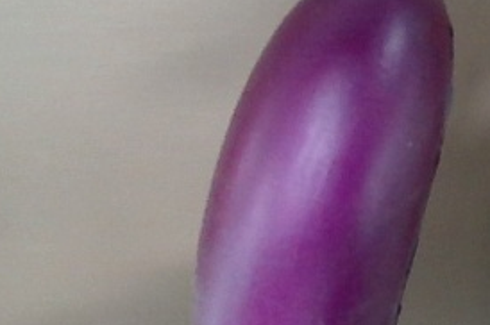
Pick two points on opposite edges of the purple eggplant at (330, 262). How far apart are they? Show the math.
Actual span ~ 3.7 cm
Endpoints: (200, 238), (405, 277)
Apparent span = sqrt((405 - 200)**2 + (277 - 238)**2) = 209 px
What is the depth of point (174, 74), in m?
0.199
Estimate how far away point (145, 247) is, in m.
0.220
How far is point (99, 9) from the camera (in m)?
0.195
